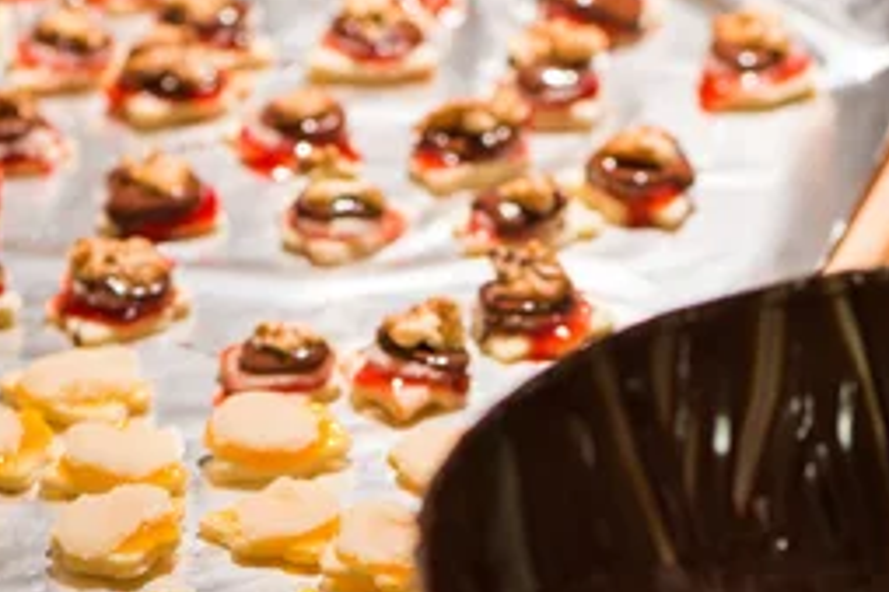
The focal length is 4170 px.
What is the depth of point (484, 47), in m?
1.378
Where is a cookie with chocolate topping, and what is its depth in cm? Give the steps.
Position in the image: (117, 292)
Edge pixels: (47, 310), (176, 278)
Apparent size = √((176 − 47)² + (310 − 278)²) = 133 px
Physical size ≈ 3.9 cm
Depth = focal length × physical size / apparent size = 4170 × 3.9 / 133 = 122.3 cm
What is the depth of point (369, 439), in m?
1.178
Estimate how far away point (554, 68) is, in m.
1.336
